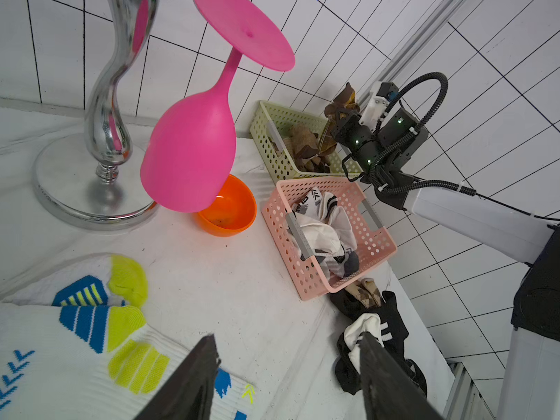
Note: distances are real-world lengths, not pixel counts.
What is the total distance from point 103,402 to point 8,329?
103 mm

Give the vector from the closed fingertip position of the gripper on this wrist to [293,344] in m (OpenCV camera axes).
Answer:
(0.022, 0.153, 0.285)

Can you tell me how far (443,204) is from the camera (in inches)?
14.86

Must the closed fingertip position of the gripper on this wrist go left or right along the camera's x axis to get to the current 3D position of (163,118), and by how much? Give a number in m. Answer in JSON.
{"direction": "left", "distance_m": 0.102}

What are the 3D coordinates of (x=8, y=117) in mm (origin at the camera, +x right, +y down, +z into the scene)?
(-362, -115, 315)

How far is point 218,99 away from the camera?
0.192 metres

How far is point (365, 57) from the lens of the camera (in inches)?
24.11

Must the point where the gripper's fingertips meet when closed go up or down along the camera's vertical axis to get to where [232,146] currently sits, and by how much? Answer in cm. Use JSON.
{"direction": "up", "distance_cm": 10.9}

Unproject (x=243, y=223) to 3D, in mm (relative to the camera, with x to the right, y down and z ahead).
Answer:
(-62, 21, 399)

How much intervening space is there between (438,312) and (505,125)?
46.3cm

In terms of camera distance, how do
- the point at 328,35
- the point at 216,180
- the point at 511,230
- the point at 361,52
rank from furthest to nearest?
1. the point at 361,52
2. the point at 328,35
3. the point at 511,230
4. the point at 216,180

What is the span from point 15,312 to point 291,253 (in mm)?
342

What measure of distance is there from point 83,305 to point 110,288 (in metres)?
0.027

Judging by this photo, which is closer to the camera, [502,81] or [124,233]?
[124,233]

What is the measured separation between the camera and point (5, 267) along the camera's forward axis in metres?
0.243

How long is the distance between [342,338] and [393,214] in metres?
0.429

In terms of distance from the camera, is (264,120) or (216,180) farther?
(264,120)

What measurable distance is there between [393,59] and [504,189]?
42.0 centimetres

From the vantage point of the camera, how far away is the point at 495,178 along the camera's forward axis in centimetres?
54.3

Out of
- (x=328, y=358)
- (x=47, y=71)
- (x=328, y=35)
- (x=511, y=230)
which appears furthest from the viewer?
(x=328, y=35)

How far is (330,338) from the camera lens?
0.429m

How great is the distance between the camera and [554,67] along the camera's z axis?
18.37 inches

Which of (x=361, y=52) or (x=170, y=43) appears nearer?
(x=170, y=43)

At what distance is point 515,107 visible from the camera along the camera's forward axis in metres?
0.511

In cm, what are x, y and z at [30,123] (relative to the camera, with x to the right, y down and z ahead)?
(-34.5, -11.1, 32.6)

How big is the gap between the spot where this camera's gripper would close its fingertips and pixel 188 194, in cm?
17.5

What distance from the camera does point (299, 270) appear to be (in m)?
0.422
